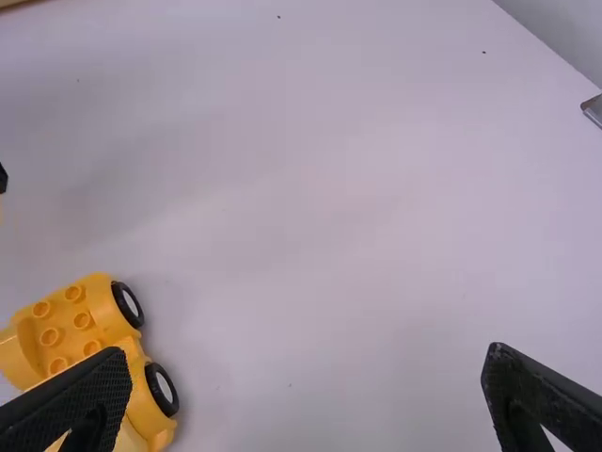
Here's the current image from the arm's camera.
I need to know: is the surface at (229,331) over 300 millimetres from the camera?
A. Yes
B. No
B.
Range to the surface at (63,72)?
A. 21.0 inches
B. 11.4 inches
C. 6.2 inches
B.
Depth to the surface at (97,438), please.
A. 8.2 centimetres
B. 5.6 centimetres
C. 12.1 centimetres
A.
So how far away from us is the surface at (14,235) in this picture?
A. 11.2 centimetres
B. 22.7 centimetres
B.
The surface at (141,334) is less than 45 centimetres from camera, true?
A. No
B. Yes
B.
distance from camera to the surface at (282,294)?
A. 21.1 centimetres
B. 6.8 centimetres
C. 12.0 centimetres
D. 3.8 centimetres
A.
